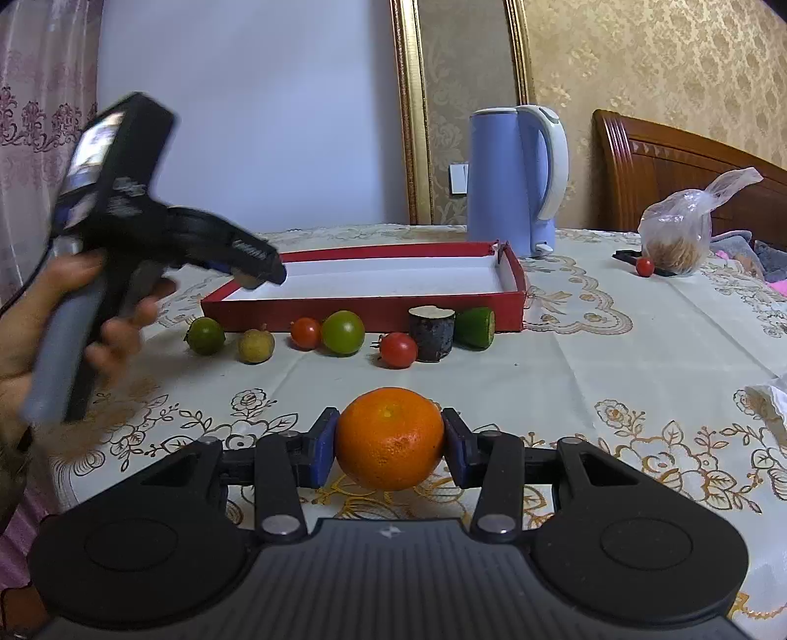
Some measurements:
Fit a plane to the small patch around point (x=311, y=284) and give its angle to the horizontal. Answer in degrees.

0

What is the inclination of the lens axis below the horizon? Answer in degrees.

24

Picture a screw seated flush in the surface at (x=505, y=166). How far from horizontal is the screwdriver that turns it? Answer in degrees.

6

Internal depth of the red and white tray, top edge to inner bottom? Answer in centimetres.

3

